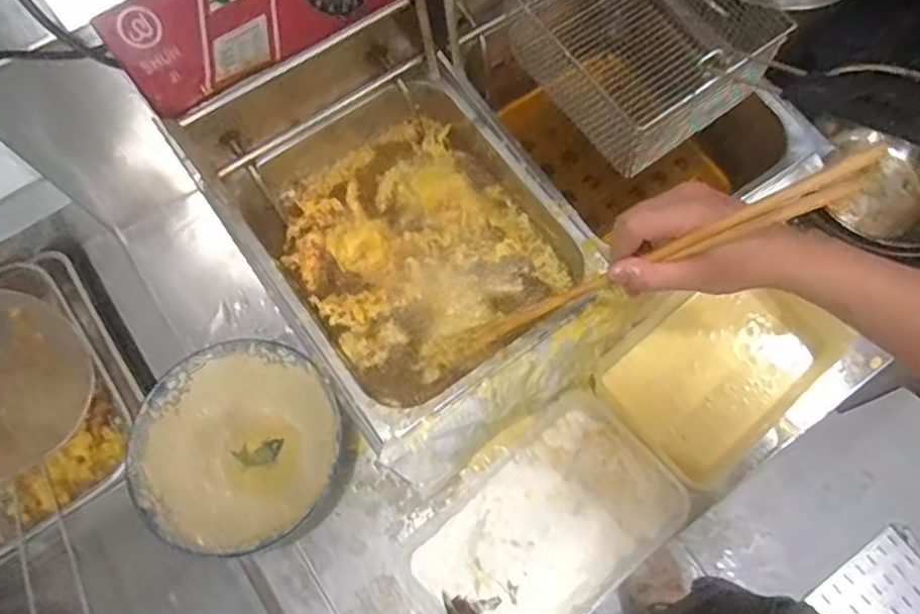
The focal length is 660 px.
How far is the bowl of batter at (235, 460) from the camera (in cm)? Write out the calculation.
Opposite edges: (127, 448), (346, 448)
Real size ≈ 21.8 cm
Size in the image = 346 - 127 = 219 px
Depth = focal length * real size / size in the image = 660 * 21.8 / 219 = 65.7 cm
